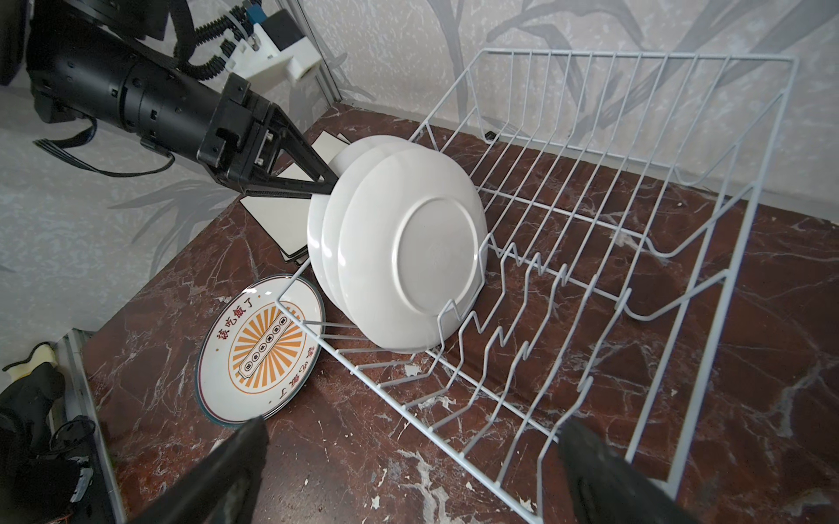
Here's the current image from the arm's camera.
How far apart sideways are the gripper tips and the plain white plate located at (412, 264), and in what direction? Use mm.
=> right: 6
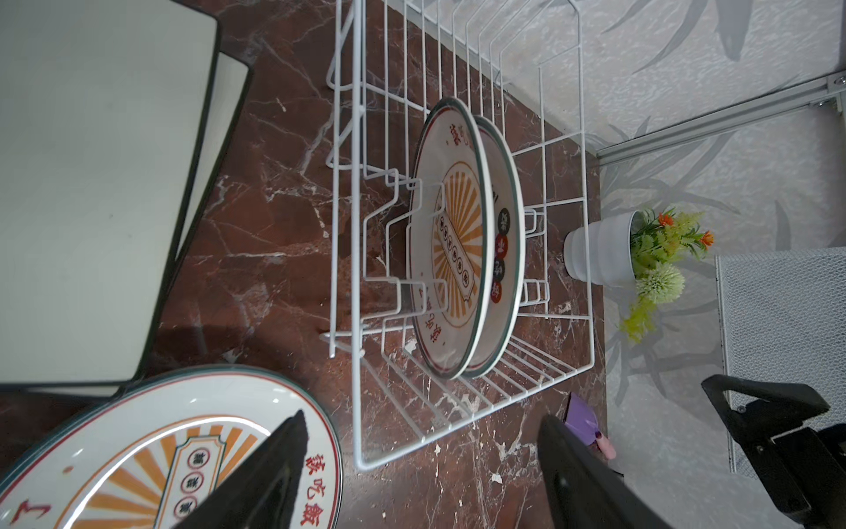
How far apart sideways are the gripper tips and the dish rack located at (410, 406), and in what direction? Use mm.
=> left: 10
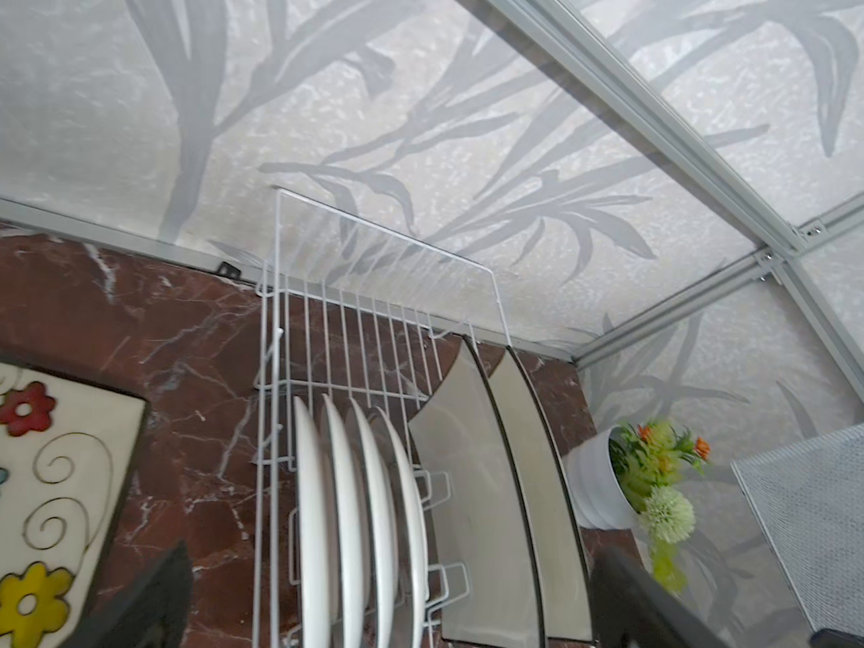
How far apart sideways are the gripper tips and the plate located at (380, 558), and in what direction? Use mm.
=> left: 3
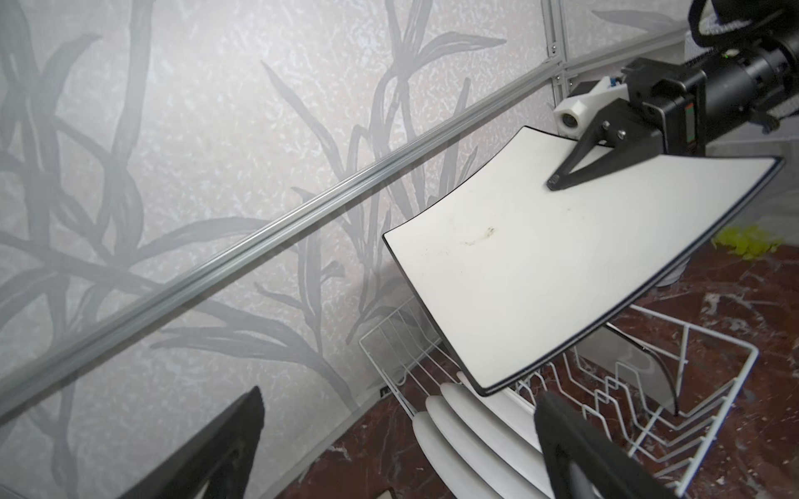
How far apart sideways are the gripper tips and the plate located at (481, 458), and in what direction? Use mm.
=> right: 81
